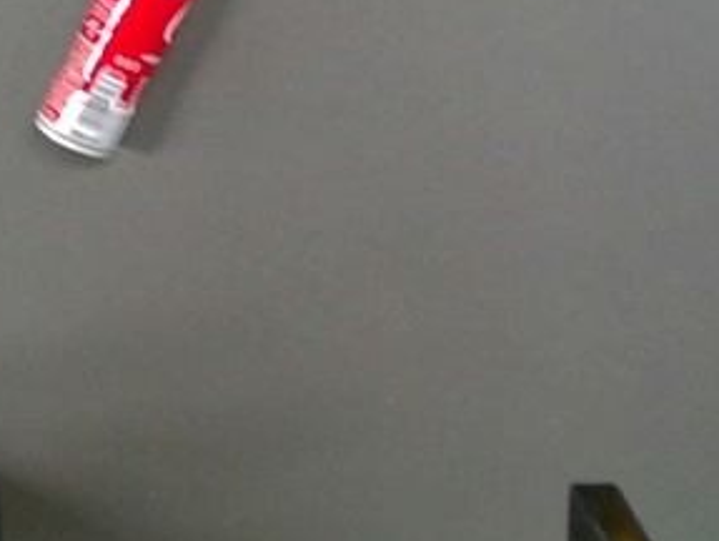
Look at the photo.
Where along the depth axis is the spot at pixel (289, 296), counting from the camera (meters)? Approximately 0.656 m.
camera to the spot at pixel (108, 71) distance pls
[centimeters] The camera is 56.4 cm from the spot at pixel (108, 71).
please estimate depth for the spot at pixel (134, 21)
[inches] The spot at pixel (134, 21) sits about 22.1 in away.
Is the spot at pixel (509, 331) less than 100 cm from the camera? Yes.
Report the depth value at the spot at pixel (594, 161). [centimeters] Estimated at 63.6 cm.
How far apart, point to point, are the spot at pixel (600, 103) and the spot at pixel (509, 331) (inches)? About 6.5 in, straight-line.
